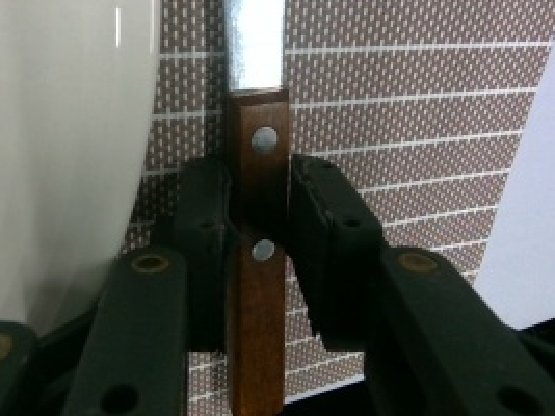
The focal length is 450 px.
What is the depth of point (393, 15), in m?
0.105
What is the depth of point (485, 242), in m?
0.150
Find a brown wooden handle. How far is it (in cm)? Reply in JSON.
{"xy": [256, 109], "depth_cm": 7.7}
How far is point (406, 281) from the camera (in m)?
0.066
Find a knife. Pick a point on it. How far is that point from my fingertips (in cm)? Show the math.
Where the fingertips would meet: pixel (253, 192), depth ≈ 11.2 cm
Knife: pixel (258, 202), depth ≈ 8.4 cm
Ahead = object depth − fingertip depth = 8.4 − 11.2 = -2.8 cm
Right of the fingertips ≈ -0.1 cm
Down from the fingertips ≈ 0.0 cm
Distance = √(ahead² + right² + down²) = √((-2.8)² + (-0.1)² + 0.0²) = 2.8 cm
